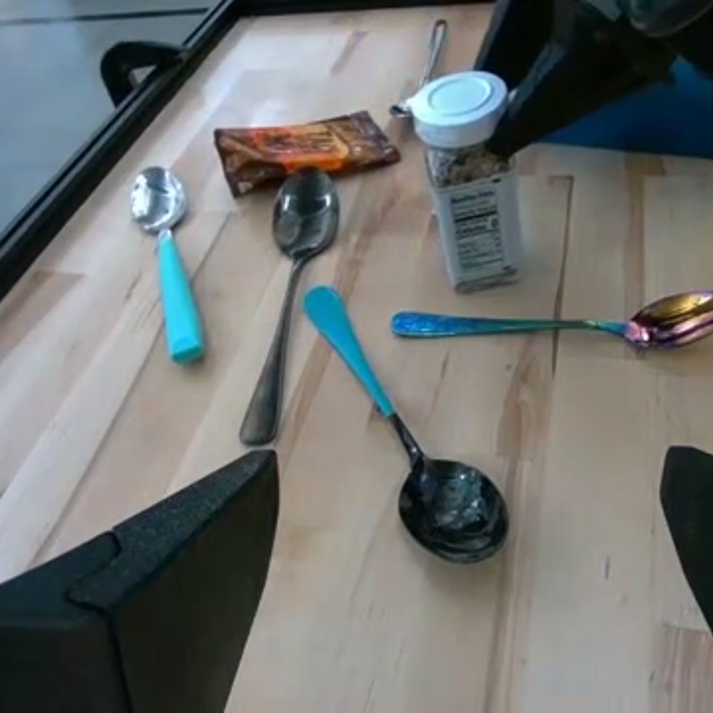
Leave the leftmost of the two items and take the other. Which one gets taken, the crinkled brown snack wrapper @ (339, 145) or the jar @ (458, 105)?
Answer: the jar
Would shifting the crinkled brown snack wrapper @ (339, 145) to the right, in the camera's view, reduce its clearance from the iridescent spoon @ (682, 317)?
Answer: yes
From the camera's view, does putting your hand on the left side of the turquoise handle @ (321, 304) and pushing move the turquoise handle @ (321, 304) toward the jar @ (458, 105)?
Answer: yes
Sweeping a sheet leftward across the whole view, which ends up covered last: the turquoise handle @ (321, 304) or the iridescent spoon @ (682, 317)?
Answer: the turquoise handle
